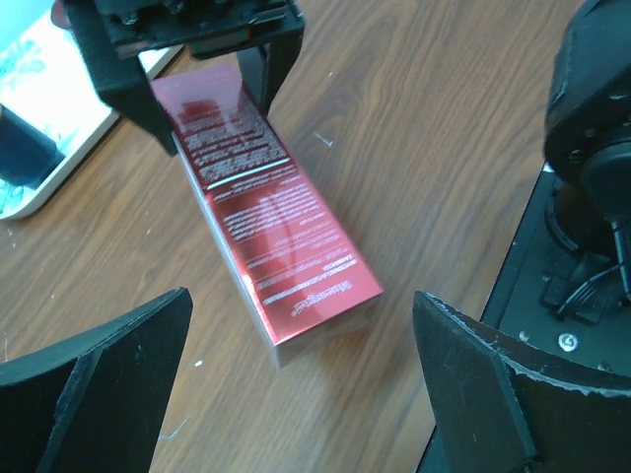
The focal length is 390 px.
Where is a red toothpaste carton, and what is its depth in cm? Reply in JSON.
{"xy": [297, 266], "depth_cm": 18.4}
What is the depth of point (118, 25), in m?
0.16
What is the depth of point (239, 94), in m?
0.24
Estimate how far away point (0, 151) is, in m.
0.36
